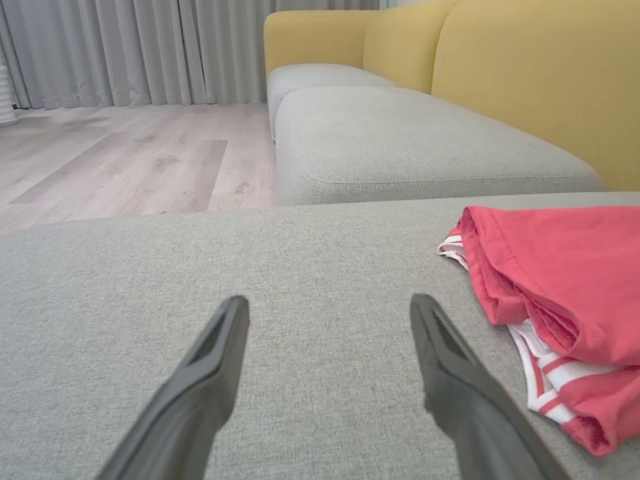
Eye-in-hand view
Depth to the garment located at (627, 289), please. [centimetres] 22.1 centimetres.
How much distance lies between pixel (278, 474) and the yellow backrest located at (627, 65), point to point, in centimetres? 89.2 centimetres.
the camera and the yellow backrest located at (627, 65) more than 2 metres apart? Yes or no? No.
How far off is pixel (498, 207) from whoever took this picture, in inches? 16.7 inches.
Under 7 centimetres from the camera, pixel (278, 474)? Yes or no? No.
